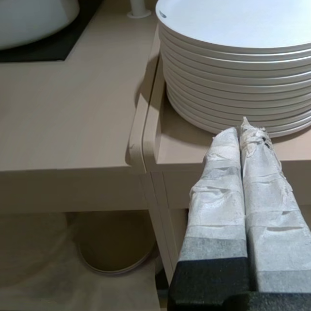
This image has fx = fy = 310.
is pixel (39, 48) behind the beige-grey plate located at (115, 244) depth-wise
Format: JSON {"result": false}
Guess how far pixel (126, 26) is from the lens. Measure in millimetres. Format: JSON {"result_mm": 670}
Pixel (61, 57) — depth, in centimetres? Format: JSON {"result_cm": 59.7}
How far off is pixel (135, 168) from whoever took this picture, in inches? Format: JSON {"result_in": 14.8}
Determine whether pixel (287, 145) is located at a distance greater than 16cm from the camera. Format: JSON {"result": true}
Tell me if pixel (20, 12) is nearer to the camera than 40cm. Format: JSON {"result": false}
